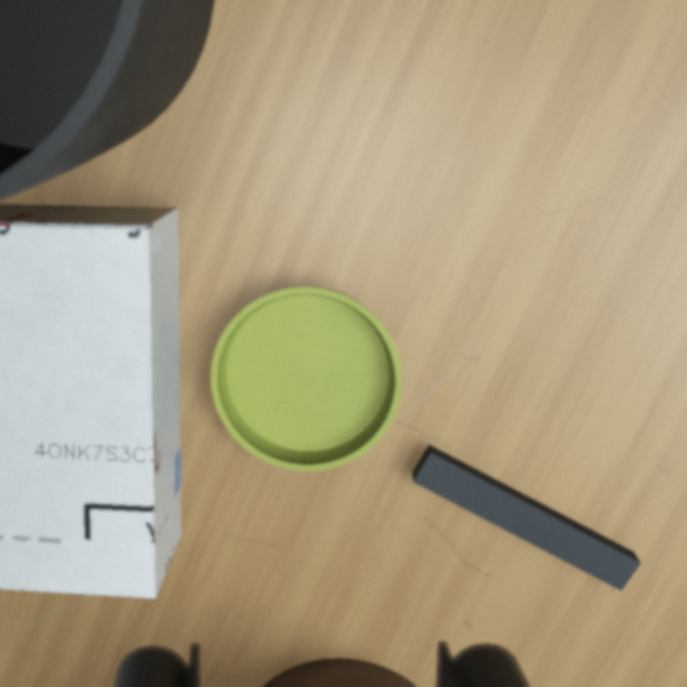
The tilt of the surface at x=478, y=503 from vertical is 90°.
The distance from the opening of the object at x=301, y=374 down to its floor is 0.6 cm.
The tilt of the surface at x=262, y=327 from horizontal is 0°.
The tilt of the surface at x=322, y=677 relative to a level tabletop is 81°.
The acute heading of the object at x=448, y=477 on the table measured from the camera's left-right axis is 28°.
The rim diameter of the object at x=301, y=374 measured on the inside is 4.7 cm.
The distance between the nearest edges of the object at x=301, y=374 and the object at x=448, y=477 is 1.3 cm.
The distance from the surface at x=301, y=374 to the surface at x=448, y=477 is 4.8 cm.
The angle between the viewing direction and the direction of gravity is 14°.
